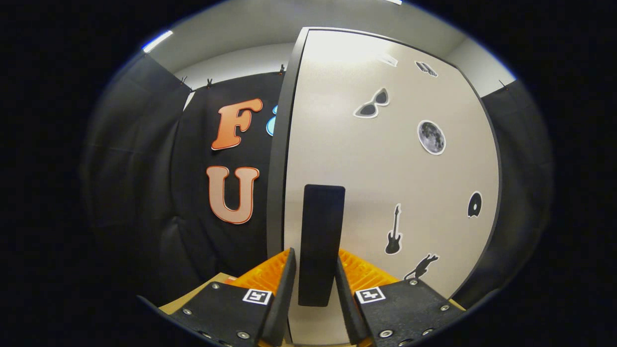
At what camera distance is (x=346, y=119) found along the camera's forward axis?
0.163m

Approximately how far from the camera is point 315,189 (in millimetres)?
124

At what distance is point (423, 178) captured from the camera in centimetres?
15.1

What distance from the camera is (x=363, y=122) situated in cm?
16.2

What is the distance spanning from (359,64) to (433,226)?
26.1cm

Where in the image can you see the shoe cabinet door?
(385, 165)

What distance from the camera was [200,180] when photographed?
76.0cm

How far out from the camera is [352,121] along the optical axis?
0.532 ft

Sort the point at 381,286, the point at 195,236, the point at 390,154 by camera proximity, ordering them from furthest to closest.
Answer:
the point at 195,236, the point at 390,154, the point at 381,286

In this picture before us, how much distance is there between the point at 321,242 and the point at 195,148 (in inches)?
38.27

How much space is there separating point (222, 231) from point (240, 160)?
43.9 cm

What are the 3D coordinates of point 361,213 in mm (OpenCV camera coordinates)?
(52, 44, 150)

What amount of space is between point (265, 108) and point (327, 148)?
2.459 ft

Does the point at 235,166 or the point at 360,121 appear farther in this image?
the point at 235,166

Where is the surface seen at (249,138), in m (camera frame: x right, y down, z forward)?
(-0.292, -0.201, 0.754)

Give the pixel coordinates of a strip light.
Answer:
(157, 41)

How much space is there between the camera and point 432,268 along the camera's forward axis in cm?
13.3

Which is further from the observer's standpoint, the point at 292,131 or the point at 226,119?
the point at 226,119

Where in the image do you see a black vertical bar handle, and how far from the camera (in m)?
(322, 220), 0.121 m

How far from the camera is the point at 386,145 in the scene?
0.157 m
